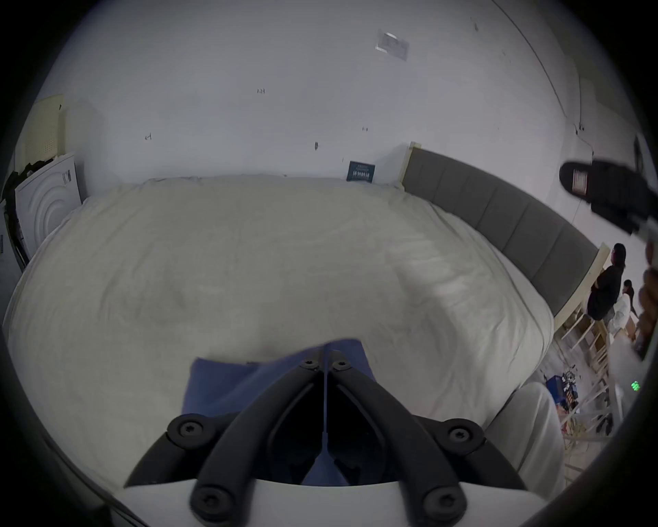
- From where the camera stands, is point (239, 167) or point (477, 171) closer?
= point (477, 171)
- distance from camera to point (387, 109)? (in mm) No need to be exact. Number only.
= 794
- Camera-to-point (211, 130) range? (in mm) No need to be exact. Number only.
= 671
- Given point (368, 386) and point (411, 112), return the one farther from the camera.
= point (411, 112)
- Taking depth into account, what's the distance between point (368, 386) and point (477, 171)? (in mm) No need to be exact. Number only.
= 869
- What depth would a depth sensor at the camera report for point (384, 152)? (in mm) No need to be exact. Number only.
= 941
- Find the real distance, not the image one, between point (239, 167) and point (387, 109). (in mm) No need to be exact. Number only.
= 831
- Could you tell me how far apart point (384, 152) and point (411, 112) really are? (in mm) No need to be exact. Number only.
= 310
